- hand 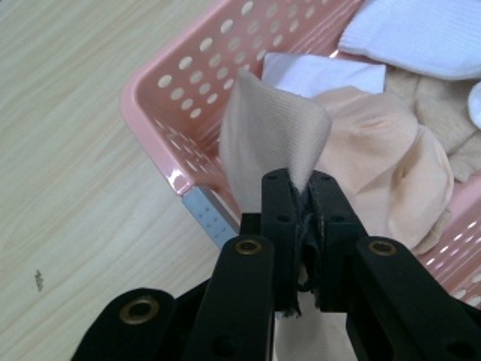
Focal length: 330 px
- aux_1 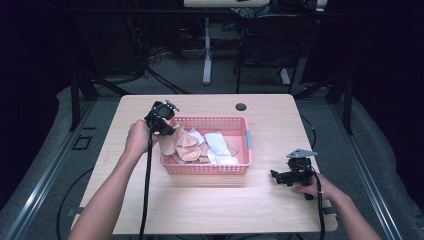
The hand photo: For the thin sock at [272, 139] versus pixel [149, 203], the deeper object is pixel [149, 203].
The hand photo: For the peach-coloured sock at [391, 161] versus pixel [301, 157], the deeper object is the peach-coloured sock at [391, 161].
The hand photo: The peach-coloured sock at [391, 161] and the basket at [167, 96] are 13.1 centimeters apart.
